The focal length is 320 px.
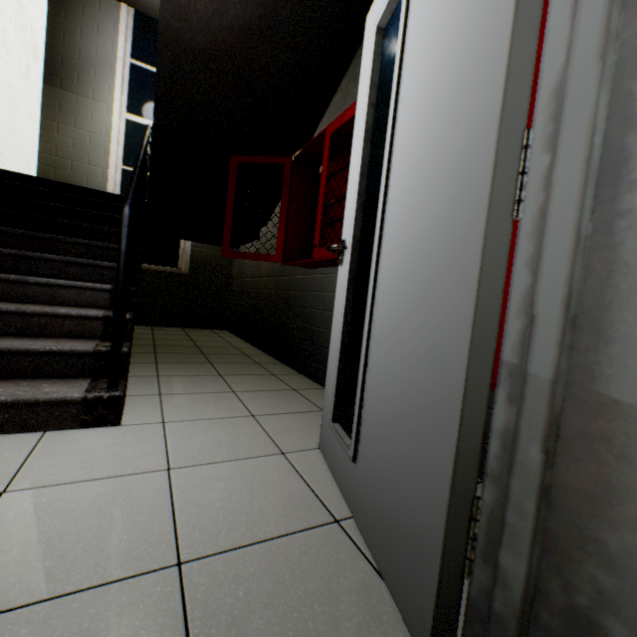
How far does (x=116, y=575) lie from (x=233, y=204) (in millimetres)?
2952

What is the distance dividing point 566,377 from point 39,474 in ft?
5.41

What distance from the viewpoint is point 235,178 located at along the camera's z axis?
123 inches

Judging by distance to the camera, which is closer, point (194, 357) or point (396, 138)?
point (396, 138)

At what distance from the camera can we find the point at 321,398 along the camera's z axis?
2484mm

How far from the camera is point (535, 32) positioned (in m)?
0.60

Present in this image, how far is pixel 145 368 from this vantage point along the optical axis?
2793 mm

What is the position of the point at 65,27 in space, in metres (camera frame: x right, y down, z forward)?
(-3.78, -4.35, 4.76)

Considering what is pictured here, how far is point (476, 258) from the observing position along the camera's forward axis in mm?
626

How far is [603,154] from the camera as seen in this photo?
0.51 m

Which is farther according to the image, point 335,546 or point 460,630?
point 335,546

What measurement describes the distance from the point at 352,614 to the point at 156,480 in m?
0.84

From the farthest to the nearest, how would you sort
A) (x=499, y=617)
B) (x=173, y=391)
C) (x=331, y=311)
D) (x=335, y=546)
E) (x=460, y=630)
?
(x=331, y=311), (x=173, y=391), (x=335, y=546), (x=460, y=630), (x=499, y=617)

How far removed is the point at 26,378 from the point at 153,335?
3.08 m

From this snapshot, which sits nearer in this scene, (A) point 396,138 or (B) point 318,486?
(A) point 396,138

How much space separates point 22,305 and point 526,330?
8.53ft

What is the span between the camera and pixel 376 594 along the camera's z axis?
0.83 metres

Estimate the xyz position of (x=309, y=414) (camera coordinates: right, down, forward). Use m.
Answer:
(-0.06, 0.63, 2.10)

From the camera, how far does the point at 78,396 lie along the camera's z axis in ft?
4.99

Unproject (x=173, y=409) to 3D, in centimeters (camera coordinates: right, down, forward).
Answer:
(-88, 55, 193)

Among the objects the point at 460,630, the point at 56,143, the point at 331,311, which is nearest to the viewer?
the point at 460,630

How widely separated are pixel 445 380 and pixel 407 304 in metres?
0.26

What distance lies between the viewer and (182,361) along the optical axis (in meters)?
3.21
